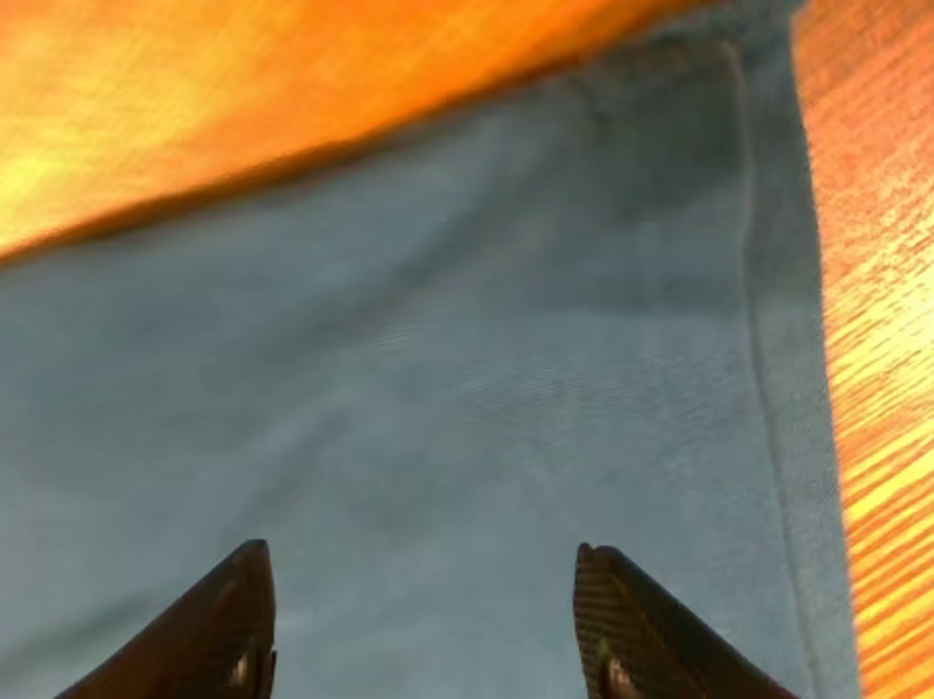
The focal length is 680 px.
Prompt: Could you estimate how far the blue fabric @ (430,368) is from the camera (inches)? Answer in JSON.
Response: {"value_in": 6.5}

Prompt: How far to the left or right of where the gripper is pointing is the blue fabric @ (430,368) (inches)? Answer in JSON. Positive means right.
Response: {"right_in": -0.1}

